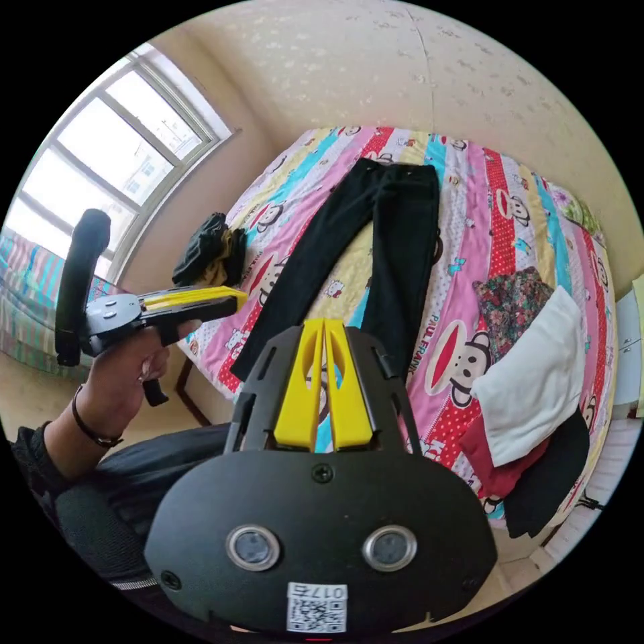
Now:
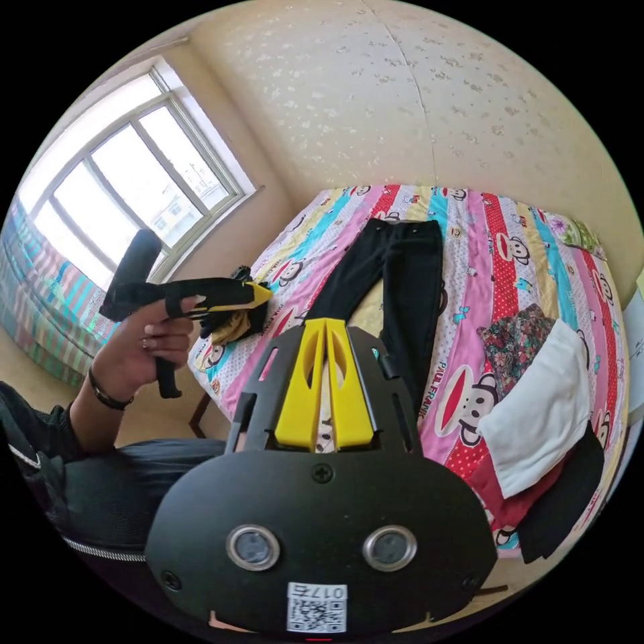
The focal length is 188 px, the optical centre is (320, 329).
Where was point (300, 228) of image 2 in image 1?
[281, 169]
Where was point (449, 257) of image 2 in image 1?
[445, 205]
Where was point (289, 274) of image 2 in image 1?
[268, 218]
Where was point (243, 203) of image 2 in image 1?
[218, 148]
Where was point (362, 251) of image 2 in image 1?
[350, 192]
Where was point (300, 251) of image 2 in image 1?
[280, 194]
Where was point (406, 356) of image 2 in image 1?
[397, 306]
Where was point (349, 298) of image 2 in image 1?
[336, 241]
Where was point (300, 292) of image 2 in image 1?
[280, 237]
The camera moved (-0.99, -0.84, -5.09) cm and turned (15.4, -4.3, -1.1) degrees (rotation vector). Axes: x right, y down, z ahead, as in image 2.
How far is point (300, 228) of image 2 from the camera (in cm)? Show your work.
In image 1: (281, 169)
Lens distortion: too large to triangulate
Estimated depth ≈ 117.2 cm
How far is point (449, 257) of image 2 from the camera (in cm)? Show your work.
In image 1: (445, 205)
Lens distortion: too large to triangulate
Estimated depth ≈ 62.4 cm
